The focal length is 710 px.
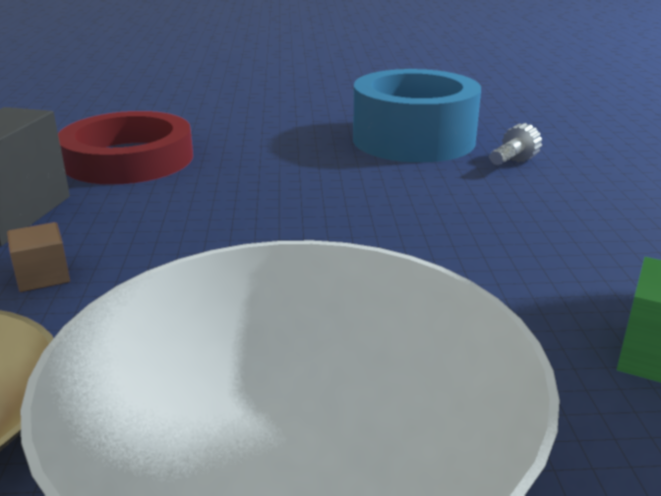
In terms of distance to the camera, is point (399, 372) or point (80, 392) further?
point (399, 372)

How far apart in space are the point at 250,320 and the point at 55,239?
140 millimetres

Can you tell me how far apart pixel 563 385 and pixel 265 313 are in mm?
141

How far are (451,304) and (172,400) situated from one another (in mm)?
124

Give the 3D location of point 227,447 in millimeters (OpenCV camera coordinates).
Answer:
(-42, 80, 286)

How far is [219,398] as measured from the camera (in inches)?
12.10

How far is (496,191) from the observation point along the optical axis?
51.9 centimetres

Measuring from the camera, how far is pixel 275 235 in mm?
457

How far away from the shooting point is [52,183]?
486 mm

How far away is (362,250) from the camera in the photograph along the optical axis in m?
0.324

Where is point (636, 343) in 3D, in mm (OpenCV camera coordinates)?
(140, 44, 326)

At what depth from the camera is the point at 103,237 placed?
1.490 feet

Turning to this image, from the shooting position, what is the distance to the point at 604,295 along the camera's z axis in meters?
0.395

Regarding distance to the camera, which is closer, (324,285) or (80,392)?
(80,392)

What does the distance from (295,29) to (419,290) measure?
79.0 centimetres

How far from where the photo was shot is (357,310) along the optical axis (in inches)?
12.80

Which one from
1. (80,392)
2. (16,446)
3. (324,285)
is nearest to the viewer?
(80,392)
